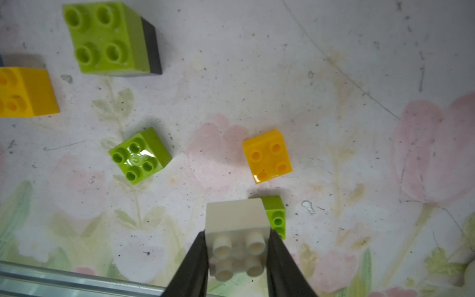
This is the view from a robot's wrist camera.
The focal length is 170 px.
Give a pixel on any loose green bricks, and its distance along the optical axis in cm.
276,217, 14.2 cm
Can the camera see the yellow-orange brick right now? Answer yes or no.
yes
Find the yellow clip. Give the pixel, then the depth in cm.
I can't find the yellow clip in this picture.
Would you mind estimating how wide the white square studded brick is in cm? Tell me briefly.
Somewhere near 3.2 cm.
